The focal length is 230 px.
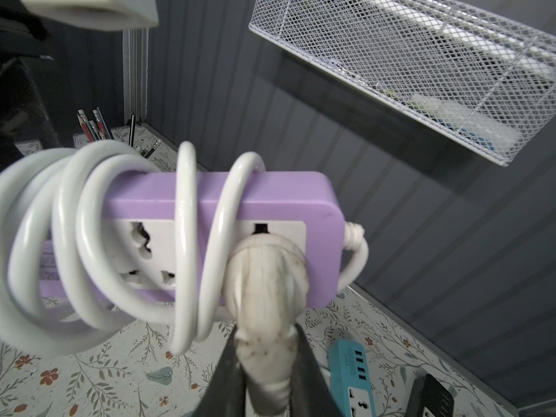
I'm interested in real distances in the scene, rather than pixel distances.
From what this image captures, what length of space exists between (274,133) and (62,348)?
20.10 inches

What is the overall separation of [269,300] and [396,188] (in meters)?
0.453

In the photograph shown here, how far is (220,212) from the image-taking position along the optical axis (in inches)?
3.11

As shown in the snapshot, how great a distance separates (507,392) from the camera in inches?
19.53

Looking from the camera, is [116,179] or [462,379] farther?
[462,379]

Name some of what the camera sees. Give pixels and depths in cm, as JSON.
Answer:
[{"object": "teal power strip", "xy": [351, 375], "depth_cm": 35.8}]

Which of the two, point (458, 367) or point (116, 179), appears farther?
point (458, 367)

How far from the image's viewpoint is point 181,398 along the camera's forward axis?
0.976 feet

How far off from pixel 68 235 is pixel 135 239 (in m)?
0.021

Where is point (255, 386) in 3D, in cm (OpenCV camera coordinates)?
(-0.7, 4.8, 6.8)

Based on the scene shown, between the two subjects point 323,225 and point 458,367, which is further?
point 458,367

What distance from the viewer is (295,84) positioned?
479mm

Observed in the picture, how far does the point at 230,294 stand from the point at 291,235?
0.029 meters

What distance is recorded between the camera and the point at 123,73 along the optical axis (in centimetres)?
65.6

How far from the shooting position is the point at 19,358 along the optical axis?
267 millimetres

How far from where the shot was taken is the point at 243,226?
0.086m

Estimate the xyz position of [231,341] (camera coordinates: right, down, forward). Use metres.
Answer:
(-0.015, 0.040, 0.075)

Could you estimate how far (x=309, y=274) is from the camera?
0.306 feet
